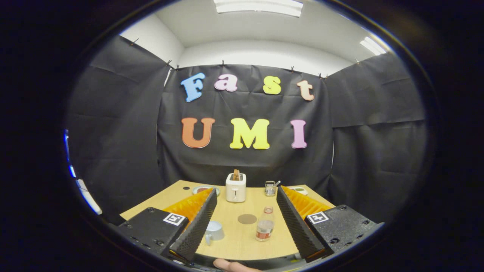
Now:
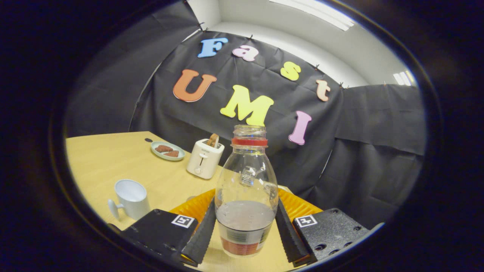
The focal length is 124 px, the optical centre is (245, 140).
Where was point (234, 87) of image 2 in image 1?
[232, 121]
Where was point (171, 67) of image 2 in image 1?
[168, 119]
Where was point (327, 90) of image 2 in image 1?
[310, 88]
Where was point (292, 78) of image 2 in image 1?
[276, 91]
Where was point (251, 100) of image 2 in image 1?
[250, 128]
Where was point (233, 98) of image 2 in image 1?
[235, 132]
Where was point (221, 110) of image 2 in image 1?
[230, 145]
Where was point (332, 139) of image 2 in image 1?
[331, 130]
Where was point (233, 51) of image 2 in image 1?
[215, 85]
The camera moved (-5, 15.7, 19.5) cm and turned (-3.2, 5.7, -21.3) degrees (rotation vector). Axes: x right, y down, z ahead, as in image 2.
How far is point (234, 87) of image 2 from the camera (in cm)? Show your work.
Same point in image 1: (232, 121)
Lens distortion: too large to triangulate
Depth ≈ 84.3 cm
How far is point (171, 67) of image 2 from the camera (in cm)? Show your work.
Same point in image 1: (168, 119)
Lens distortion: too large to triangulate
Depth ≈ 72.3 cm
